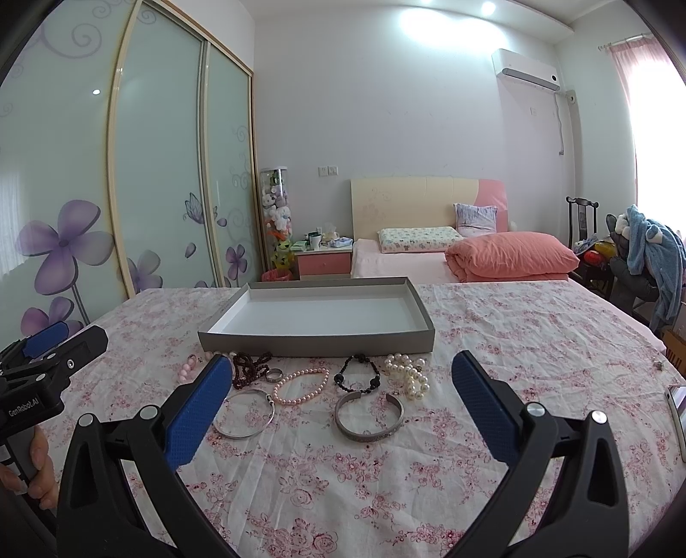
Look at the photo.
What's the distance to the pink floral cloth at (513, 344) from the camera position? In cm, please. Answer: Approximately 31.3 cm
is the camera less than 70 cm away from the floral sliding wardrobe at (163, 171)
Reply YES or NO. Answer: NO
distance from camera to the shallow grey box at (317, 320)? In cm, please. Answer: Approximately 43.2 cm
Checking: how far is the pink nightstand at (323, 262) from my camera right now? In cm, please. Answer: Approximately 215.6 cm
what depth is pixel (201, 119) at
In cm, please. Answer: Approximately 133.3 cm
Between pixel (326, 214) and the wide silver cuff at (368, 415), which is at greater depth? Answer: Pixel (326, 214)
